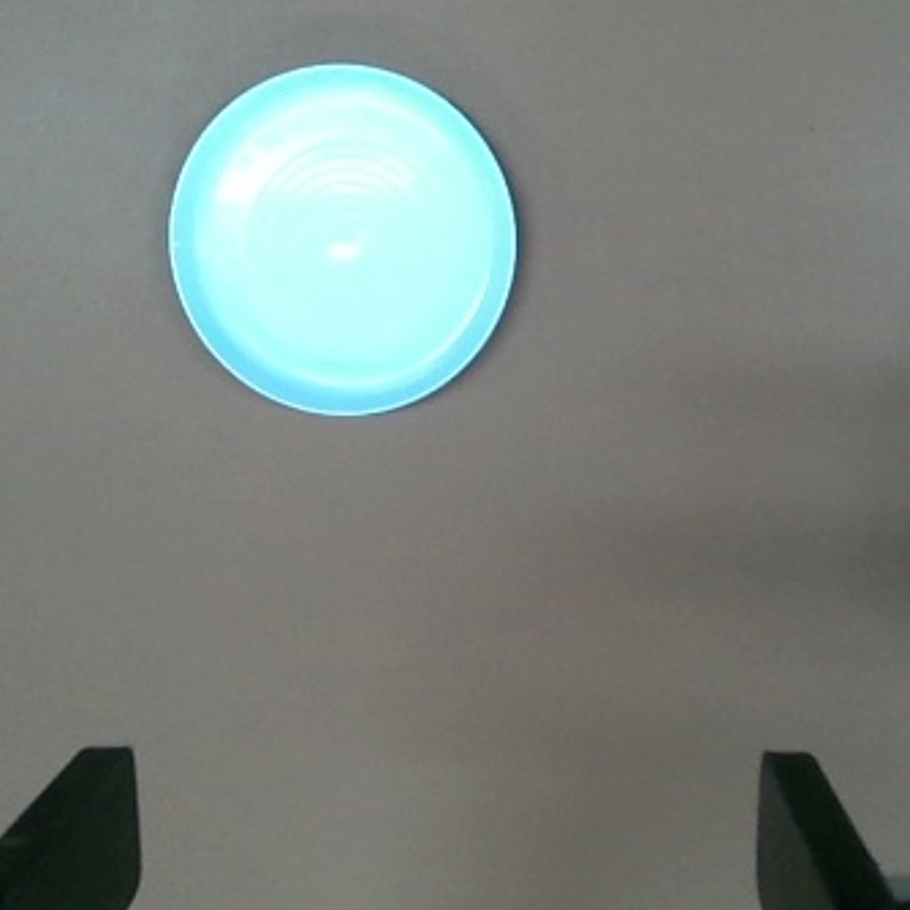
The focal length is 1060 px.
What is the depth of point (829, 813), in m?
0.131
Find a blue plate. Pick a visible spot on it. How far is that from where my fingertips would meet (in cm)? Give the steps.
Where the fingertips would meet: at (447, 811), depth ≈ 16.4 cm
Blue plate: at (338, 226), depth ≈ 56.8 cm
Forward = object depth − fingertip depth = 56.8 − 16.4 = 40.4 cm
Right of the fingertips ≈ -8.4 cm
Down from the fingertips ≈ -16.3 cm
Straight-line distance = √(forward² + right² + down²) = √(40.4² + (-8.4)² + (-16.3)²) = 44.4 cm
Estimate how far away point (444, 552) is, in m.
0.604
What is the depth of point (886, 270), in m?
0.577
